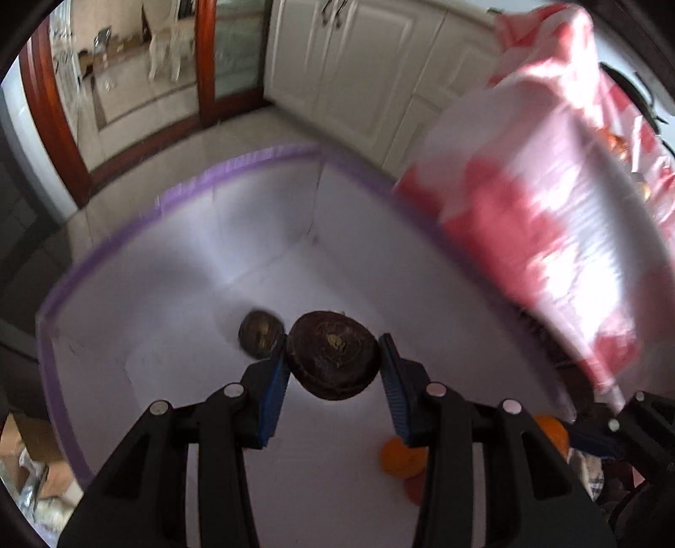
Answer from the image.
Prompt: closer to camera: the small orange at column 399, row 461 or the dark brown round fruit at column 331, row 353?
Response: It's the dark brown round fruit.

